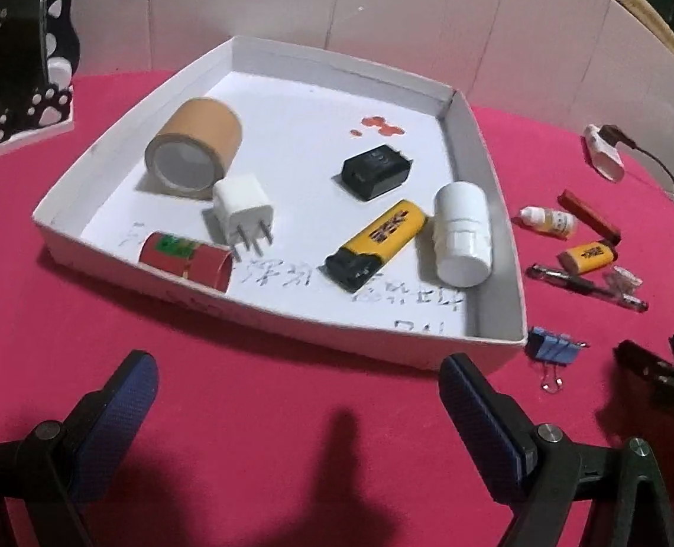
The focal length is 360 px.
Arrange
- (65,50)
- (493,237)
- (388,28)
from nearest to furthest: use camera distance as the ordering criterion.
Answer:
1. (493,237)
2. (65,50)
3. (388,28)

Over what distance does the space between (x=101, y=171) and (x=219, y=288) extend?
0.115 metres

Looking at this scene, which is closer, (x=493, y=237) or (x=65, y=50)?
(x=493, y=237)

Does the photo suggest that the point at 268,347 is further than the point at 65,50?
No

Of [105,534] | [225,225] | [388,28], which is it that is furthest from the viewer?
[388,28]

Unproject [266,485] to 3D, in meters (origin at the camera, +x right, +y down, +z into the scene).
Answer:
(-0.026, 0.085, 0.126)

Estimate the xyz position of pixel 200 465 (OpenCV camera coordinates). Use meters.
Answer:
(-0.052, 0.078, 0.124)

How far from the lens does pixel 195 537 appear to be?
10.5cm

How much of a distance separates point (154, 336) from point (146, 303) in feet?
0.063

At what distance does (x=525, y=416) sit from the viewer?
0.269 feet

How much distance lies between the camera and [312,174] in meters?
0.248

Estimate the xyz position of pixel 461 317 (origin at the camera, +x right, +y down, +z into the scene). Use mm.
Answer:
(71, 25, 197)

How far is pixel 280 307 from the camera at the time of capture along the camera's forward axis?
6.98 inches

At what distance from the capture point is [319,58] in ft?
1.085

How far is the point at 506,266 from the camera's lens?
0.611ft

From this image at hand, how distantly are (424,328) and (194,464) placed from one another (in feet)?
0.425

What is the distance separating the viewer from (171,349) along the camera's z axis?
5.98 inches

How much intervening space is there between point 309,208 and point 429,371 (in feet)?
0.398

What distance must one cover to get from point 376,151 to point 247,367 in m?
0.170

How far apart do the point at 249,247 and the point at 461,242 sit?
0.381ft

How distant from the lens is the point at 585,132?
464 mm

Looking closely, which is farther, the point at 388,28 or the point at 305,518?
the point at 388,28

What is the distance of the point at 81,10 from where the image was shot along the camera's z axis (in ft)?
0.774
